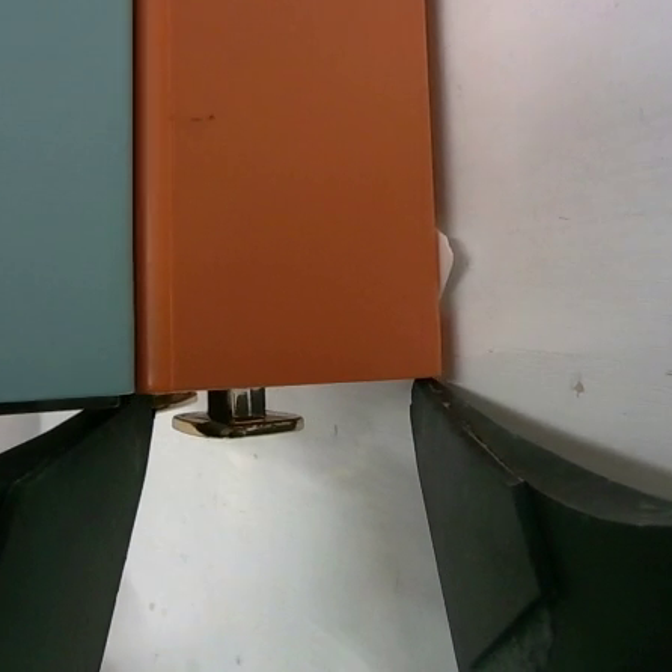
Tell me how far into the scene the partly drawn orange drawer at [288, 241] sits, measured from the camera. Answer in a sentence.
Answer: The camera is 12.1 centimetres from the partly drawn orange drawer at [288, 241].
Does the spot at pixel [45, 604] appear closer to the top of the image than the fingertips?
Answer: No.
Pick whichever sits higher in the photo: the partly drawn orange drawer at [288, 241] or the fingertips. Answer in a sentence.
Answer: In the photo, the partly drawn orange drawer at [288, 241] appears higher than the fingertips.
